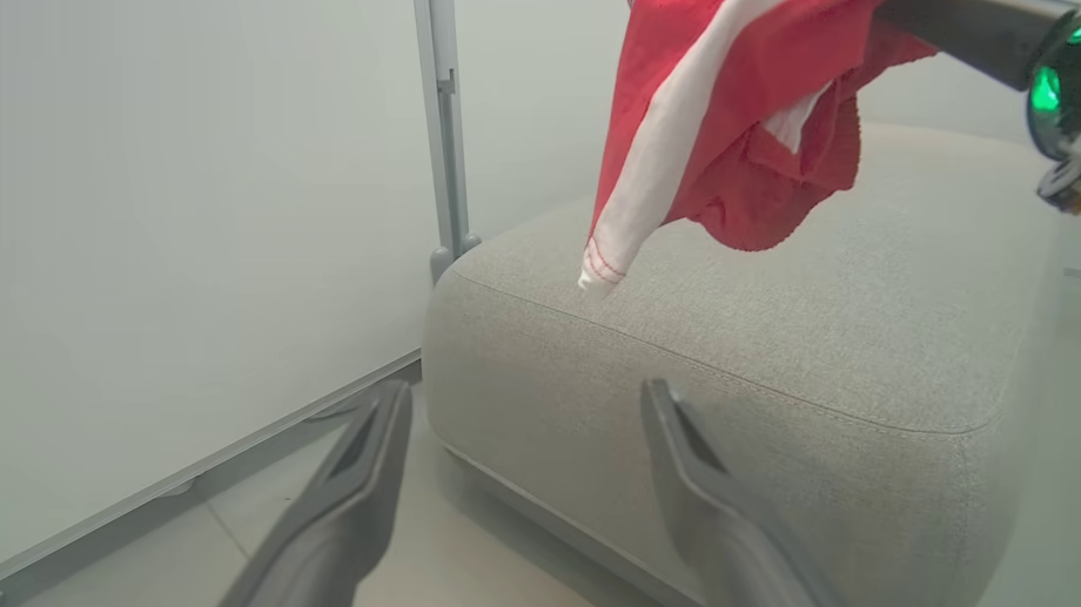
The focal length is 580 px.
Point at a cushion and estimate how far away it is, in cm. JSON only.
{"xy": [817, 321], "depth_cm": 42.9}
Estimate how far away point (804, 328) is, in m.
0.424
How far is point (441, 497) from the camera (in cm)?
74.1
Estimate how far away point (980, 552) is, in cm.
35.3
